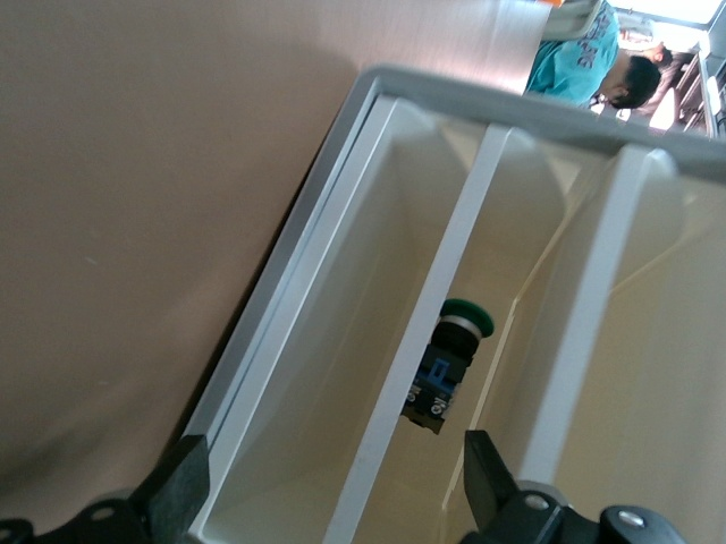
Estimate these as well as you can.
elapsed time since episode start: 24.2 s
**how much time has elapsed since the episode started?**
24.2 s

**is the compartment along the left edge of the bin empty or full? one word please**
empty

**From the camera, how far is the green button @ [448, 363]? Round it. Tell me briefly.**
Depth: 0.27m.

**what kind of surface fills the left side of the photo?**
a smooth, brownish surface

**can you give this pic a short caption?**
push button in a divided bin

